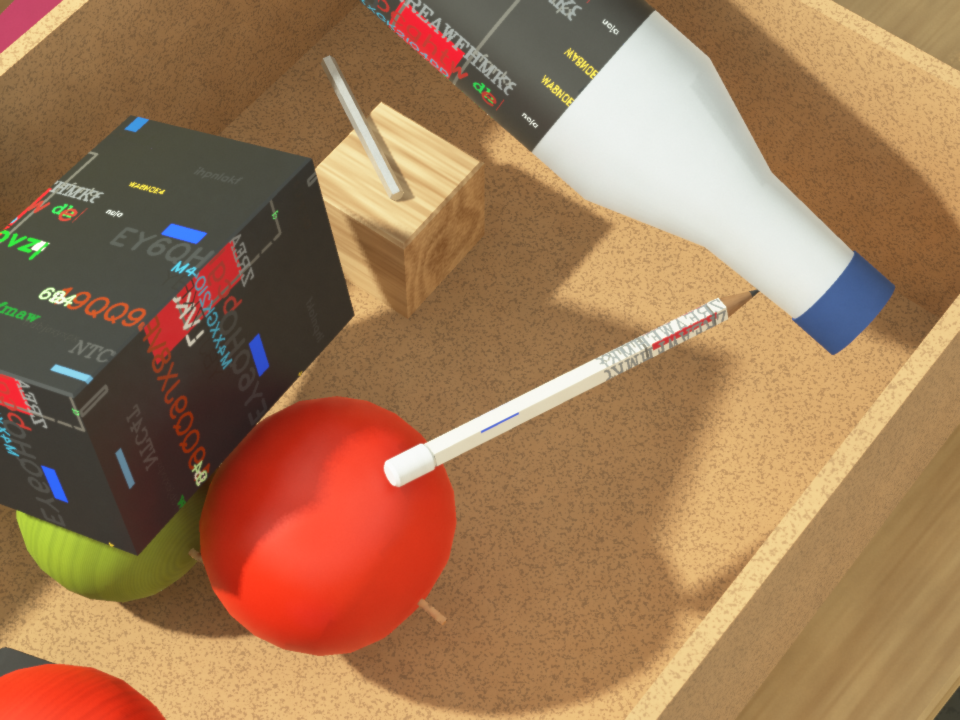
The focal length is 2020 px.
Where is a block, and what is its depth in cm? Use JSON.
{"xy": [409, 226], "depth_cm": 70.4}
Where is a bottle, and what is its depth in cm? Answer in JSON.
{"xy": [645, 139], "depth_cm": 62.0}
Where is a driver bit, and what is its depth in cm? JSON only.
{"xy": [362, 128], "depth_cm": 72.2}
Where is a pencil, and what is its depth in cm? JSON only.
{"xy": [560, 389], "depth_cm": 62.2}
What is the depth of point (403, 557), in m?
0.608
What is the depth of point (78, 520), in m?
0.597
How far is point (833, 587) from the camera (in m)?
0.683
